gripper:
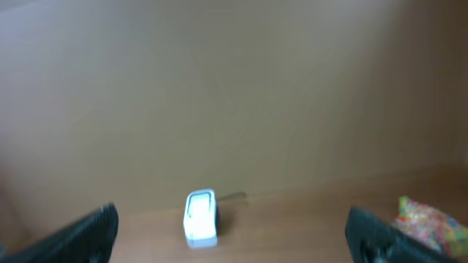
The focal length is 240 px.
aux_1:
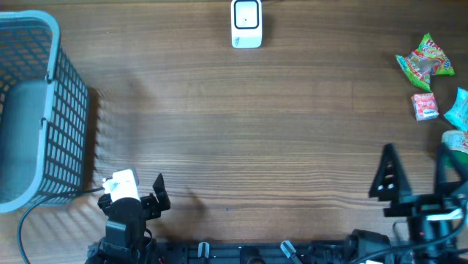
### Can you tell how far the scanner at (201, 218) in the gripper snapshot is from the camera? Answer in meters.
0.673m.

